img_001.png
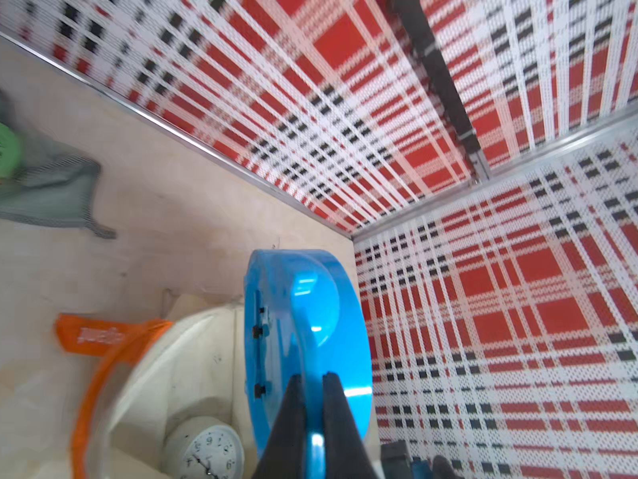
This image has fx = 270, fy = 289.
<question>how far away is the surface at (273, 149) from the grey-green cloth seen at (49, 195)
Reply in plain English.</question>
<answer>Straight-line distance, the grey-green cloth seen at (49, 195) to the surface at (273, 149): 43.9 centimeters.</answer>
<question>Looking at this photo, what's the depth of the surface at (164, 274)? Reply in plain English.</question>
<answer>From the lens, the surface at (164, 274) is about 43.7 centimeters away.</answer>
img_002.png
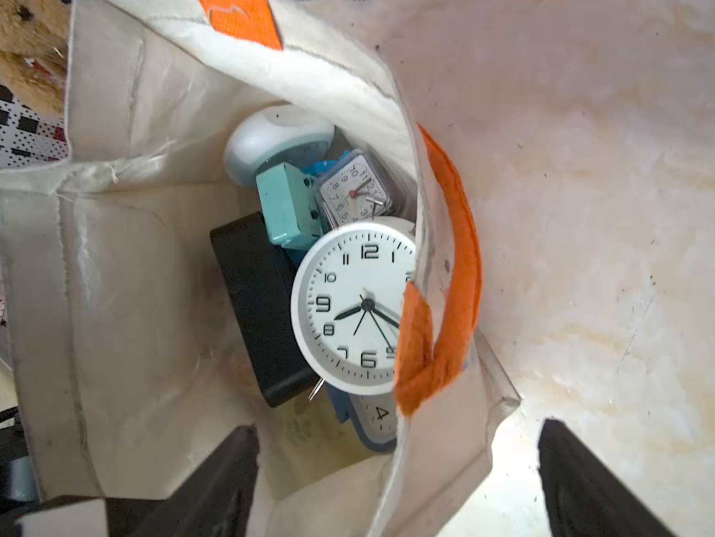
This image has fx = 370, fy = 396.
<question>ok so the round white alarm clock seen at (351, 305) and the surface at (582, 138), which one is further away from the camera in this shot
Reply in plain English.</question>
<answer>For the round white alarm clock seen at (351, 305) versus the surface at (582, 138), the deeper object is the surface at (582, 138).</answer>
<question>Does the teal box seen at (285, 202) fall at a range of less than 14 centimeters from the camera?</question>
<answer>No.</answer>
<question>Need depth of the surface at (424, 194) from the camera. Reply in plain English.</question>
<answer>The surface at (424, 194) sits 13.5 centimeters from the camera.</answer>
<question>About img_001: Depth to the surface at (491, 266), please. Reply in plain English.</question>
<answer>The camera sees the surface at (491, 266) at a depth of 73.8 centimeters.</answer>
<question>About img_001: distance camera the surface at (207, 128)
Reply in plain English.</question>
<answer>The range from the camera to the surface at (207, 128) is 60.3 centimeters.</answer>
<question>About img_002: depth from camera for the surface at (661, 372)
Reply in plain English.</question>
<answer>Judging by eye, the surface at (661, 372) is 28.1 centimeters from the camera.</answer>
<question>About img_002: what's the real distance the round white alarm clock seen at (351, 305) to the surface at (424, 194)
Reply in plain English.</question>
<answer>The distance separating the round white alarm clock seen at (351, 305) and the surface at (424, 194) is roughly 12.6 centimeters.</answer>
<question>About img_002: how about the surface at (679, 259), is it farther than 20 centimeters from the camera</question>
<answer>Yes.</answer>
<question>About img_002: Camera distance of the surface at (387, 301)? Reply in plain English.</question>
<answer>In camera coordinates, the surface at (387, 301) has a depth of 23.9 centimeters.</answer>
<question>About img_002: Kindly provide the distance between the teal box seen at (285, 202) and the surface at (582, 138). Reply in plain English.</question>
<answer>The segment joining the teal box seen at (285, 202) and the surface at (582, 138) has a length of 26.3 centimeters.</answer>
